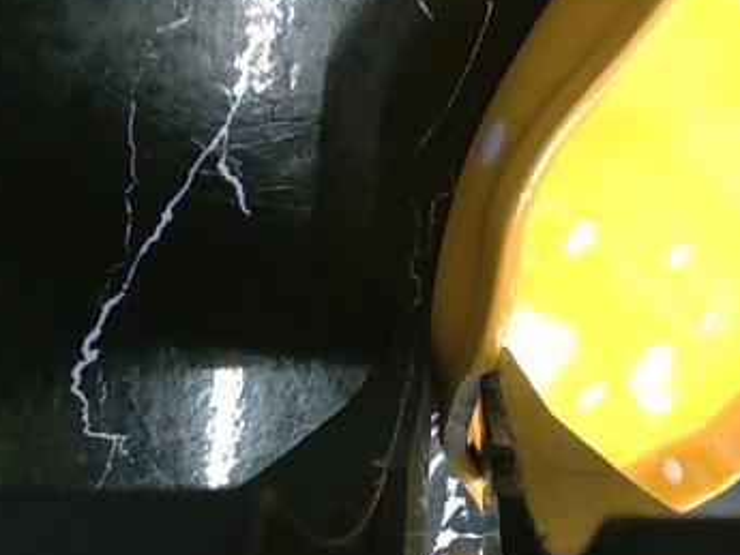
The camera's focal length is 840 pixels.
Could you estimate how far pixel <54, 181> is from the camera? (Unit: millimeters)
Its depth is about 93 millimeters.
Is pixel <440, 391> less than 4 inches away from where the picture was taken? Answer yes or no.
No
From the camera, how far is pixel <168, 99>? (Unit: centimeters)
Estimated at 9.5 centimeters.
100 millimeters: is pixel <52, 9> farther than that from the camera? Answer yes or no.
No
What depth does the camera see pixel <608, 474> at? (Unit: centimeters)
I'd estimate 8.4 centimeters.
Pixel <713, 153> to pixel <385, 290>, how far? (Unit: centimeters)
roughly 7.4 centimeters
